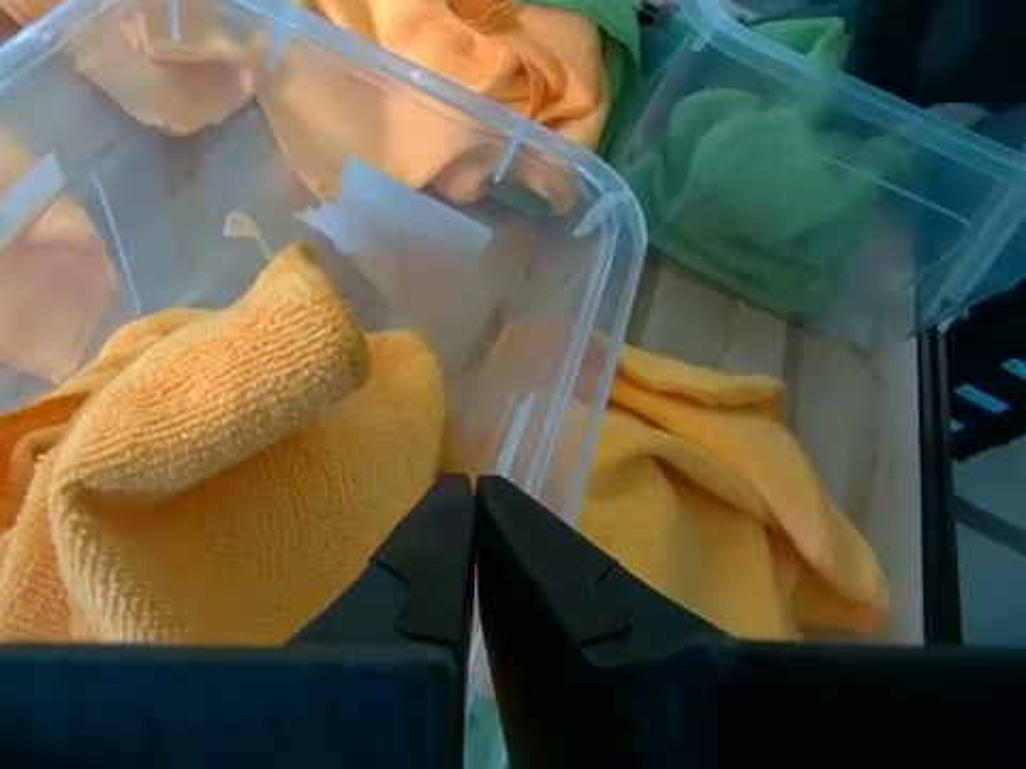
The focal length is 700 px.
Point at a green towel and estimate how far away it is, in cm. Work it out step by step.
Position in the image: (755, 182)
Opposite edges: (663, 135), (863, 240)
Size in the image = sqrt((863 - 663)^2 + (240 - 135)^2) = 226 px
True size: about 12.5 cm
Distance = focal length * true size / size in the image = 700 * 12.5 / 226 = 38.7 cm
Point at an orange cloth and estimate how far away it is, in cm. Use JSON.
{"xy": [169, 505], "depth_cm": 14.2}
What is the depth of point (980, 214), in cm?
33.7
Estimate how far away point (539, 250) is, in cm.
24.7
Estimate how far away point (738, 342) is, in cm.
41.7
